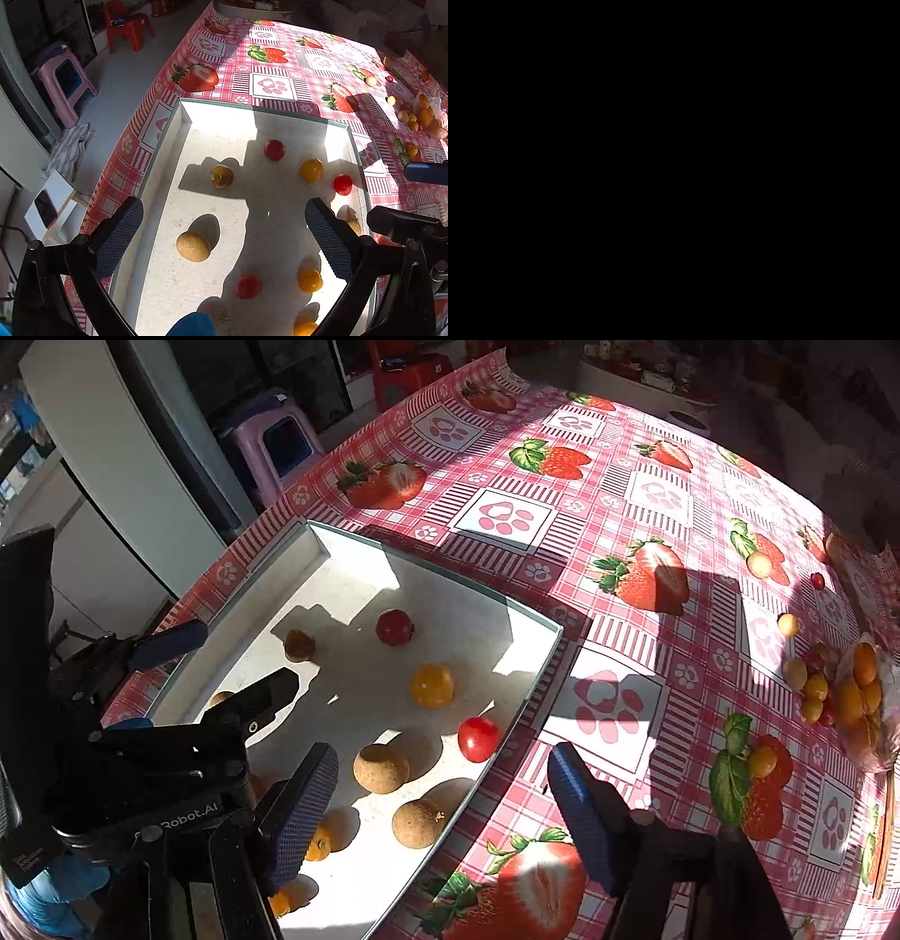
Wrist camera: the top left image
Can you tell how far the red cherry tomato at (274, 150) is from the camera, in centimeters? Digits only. 19.4
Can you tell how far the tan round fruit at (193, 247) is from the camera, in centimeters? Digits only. 12.7
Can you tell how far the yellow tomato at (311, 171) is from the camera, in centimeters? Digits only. 18.1
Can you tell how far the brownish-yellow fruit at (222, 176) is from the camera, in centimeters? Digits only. 17.5
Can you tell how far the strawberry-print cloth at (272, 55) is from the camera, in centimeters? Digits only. 37.2
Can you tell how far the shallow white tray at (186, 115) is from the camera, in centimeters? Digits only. 22.9
